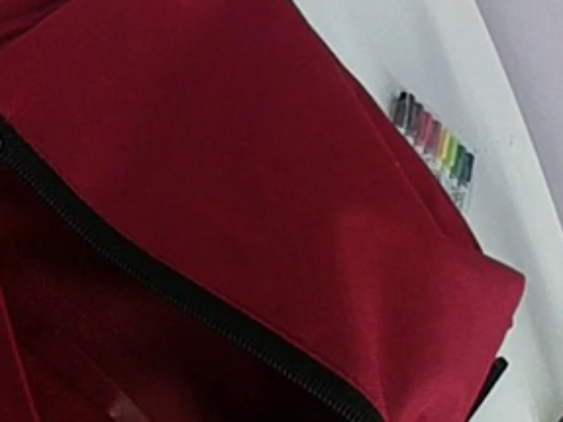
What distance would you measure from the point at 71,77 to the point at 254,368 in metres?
0.118

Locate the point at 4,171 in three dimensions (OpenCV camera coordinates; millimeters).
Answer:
(-89, -12, 203)

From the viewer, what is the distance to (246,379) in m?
0.234

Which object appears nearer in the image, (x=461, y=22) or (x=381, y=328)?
(x=381, y=328)

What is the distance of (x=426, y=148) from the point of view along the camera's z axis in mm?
573

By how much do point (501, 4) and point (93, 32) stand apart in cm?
65.3

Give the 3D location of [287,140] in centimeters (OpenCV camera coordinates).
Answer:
(0.2, -2.3, 21.9)

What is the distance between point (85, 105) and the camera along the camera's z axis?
7.90 inches

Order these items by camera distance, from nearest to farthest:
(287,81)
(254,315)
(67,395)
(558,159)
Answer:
(254,315) < (67,395) < (287,81) < (558,159)

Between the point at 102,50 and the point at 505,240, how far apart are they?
50.6 centimetres

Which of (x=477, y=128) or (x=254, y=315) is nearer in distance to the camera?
(x=254, y=315)

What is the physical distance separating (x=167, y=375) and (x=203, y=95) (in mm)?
96

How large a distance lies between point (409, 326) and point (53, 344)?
11.5 cm

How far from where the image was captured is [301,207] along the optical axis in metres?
0.205

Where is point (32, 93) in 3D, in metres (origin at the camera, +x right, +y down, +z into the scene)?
(-0.076, -0.036, 0.193)

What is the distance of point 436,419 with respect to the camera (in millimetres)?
215

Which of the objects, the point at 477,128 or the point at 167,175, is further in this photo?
the point at 477,128

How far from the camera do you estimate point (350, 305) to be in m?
0.191

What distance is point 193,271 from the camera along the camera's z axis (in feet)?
0.606

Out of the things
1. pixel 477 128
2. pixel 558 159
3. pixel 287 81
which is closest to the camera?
pixel 287 81

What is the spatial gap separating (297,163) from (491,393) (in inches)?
16.53

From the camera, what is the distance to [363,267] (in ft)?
0.661

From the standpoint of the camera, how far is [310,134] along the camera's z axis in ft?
0.736
